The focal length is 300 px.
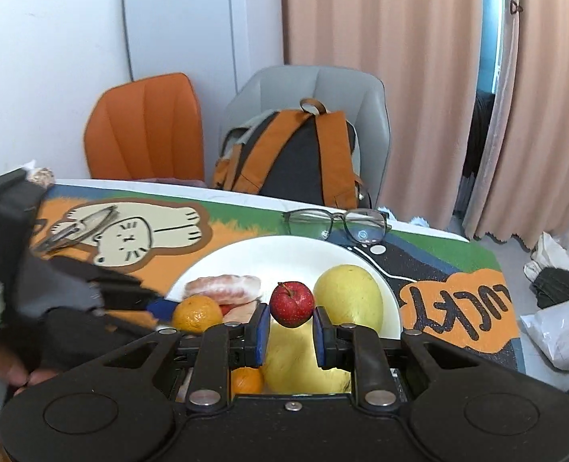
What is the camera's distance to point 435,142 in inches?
49.49

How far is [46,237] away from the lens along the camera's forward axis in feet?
1.342

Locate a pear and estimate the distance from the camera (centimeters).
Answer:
(346, 293), 21.9 centimeters

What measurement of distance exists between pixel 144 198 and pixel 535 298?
1.668 m

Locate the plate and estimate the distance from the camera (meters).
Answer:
(284, 255), 0.309 meters

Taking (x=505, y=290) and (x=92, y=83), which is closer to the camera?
(x=505, y=290)

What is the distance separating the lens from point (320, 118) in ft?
2.192

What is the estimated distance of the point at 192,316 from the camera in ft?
0.647

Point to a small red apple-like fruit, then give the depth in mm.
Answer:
(291, 303), 136 mm

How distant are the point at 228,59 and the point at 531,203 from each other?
5.324 ft

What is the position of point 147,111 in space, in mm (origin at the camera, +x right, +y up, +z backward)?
(-508, 446, -966)

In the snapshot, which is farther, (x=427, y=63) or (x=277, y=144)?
(x=427, y=63)

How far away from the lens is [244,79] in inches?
36.70

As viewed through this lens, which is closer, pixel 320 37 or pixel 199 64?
pixel 199 64

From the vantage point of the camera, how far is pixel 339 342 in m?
0.100

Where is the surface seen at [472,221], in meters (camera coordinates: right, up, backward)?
(1.025, 0.060, -1.405)

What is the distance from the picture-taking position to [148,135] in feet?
3.275

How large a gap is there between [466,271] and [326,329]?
11.50 inches

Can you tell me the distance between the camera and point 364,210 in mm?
389

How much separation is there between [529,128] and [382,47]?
0.804m

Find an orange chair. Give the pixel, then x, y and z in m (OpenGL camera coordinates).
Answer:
(144, 127), at (-0.524, 0.389, -0.986)
